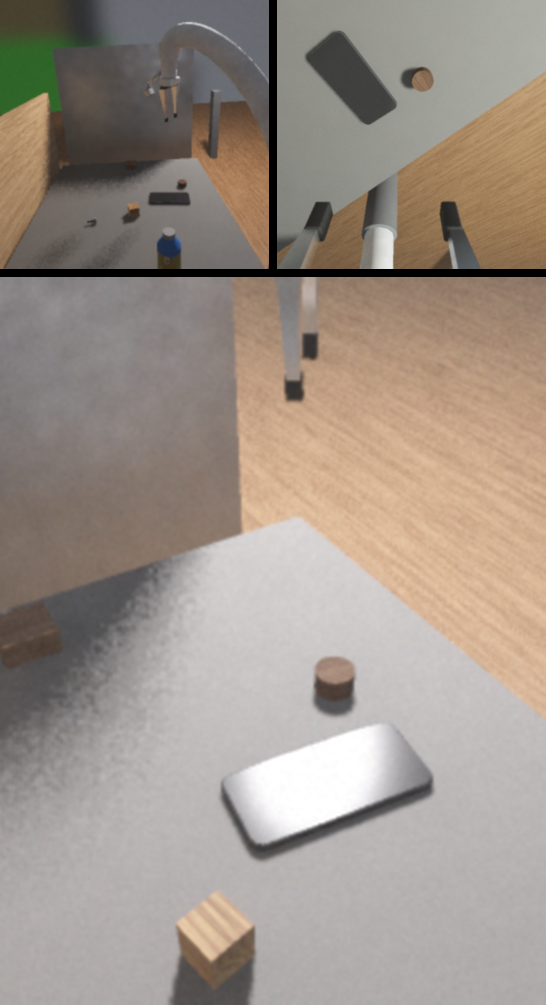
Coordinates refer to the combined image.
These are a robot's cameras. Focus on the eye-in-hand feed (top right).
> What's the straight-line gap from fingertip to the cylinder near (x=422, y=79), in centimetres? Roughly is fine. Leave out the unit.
27
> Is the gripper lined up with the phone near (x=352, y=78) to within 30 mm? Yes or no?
no
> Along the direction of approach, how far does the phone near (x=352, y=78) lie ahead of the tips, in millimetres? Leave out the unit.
282
